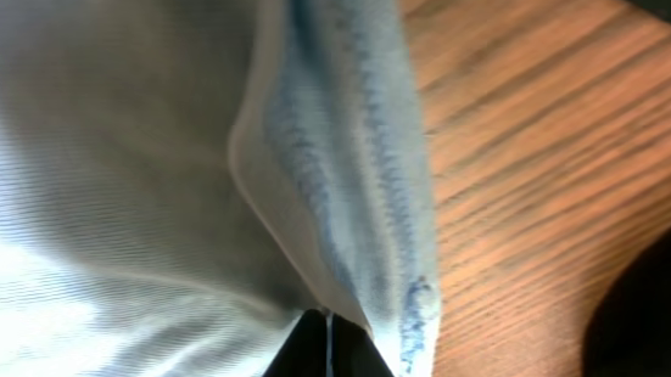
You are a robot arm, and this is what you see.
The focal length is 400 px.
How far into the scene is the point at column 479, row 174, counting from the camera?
The point at column 479, row 174 has a depth from the camera of 8.6 cm.
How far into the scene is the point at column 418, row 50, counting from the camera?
The point at column 418, row 50 has a depth from the camera of 6.5 cm.
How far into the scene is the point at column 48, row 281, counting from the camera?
The point at column 48, row 281 has a depth from the camera of 8.2 cm.
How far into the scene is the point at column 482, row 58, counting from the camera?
The point at column 482, row 58 has a depth from the camera of 6.9 cm.
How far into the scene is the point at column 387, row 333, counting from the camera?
The point at column 387, row 333 has a depth from the camera of 11.4 cm.
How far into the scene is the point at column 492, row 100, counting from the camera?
The point at column 492, row 100 has a depth from the camera of 7.4 cm.
